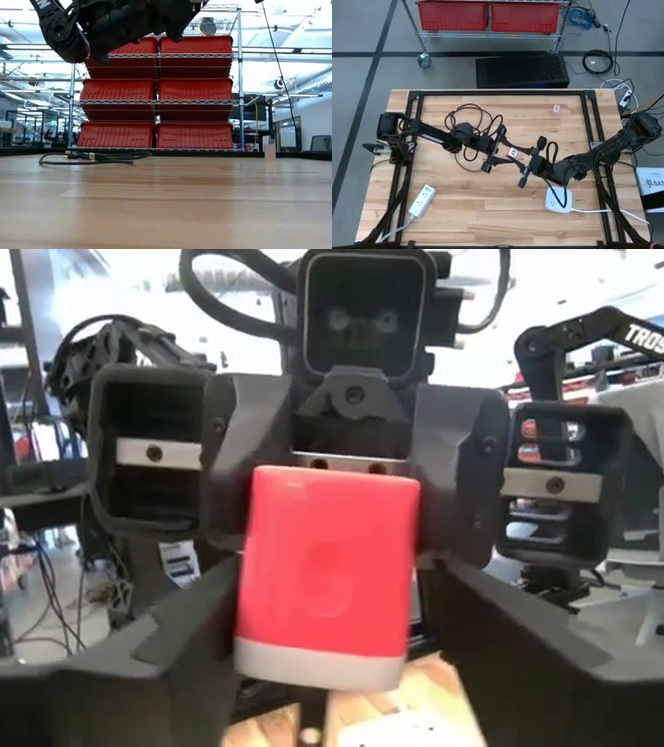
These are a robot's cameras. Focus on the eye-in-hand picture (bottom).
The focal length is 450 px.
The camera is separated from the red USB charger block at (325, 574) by 8.6 cm.
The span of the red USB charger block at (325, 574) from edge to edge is 3.3 cm.
